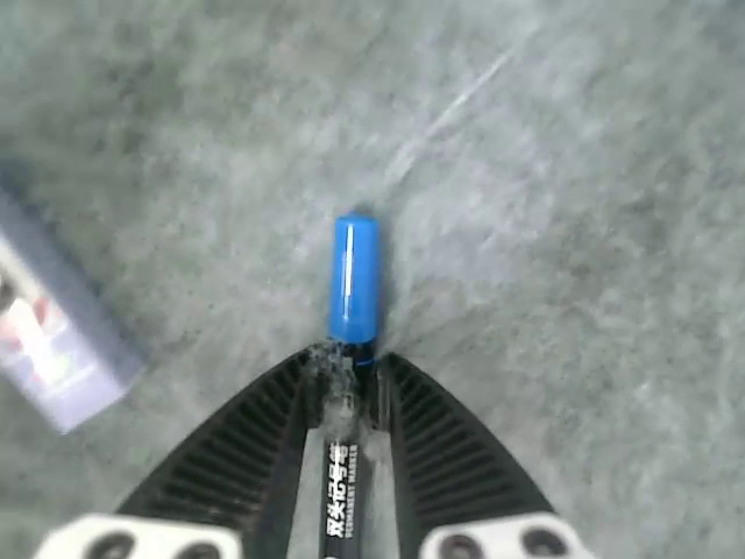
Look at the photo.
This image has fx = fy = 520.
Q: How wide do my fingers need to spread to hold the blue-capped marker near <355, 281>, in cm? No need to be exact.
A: 1 cm
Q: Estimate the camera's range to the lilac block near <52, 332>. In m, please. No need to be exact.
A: 0.12 m
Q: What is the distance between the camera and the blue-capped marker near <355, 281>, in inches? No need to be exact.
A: 5 in
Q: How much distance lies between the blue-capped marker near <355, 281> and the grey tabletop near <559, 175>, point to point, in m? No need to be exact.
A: 0.06 m
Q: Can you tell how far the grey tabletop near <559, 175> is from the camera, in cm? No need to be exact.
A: 13 cm
